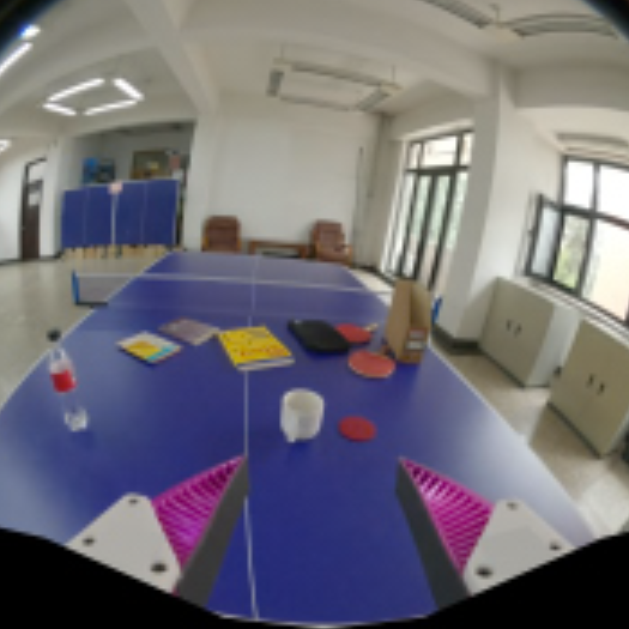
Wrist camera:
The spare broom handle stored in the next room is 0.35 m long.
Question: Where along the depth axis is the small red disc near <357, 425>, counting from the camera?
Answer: 28.5 inches

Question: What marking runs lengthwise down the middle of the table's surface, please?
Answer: A thin white line

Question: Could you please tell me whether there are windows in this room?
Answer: Yes, there are windows on the right side of the room.

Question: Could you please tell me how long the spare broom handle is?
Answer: 0.35 m

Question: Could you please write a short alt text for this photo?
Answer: A gripper reaches over a blue table tennis table holding a cup, a bottle, books and other items.

